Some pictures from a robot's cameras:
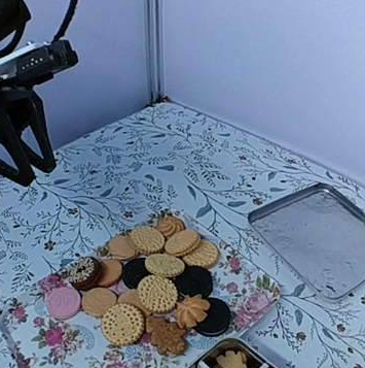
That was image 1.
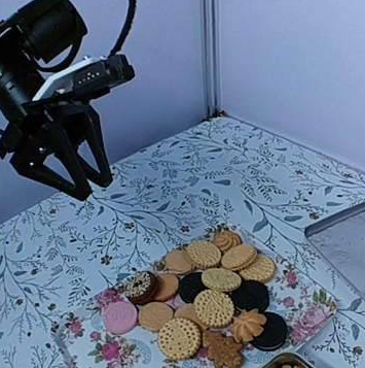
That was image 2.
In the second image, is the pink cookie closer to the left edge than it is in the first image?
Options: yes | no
no
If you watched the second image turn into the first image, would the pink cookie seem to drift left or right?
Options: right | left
left
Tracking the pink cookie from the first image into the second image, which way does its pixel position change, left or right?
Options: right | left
right
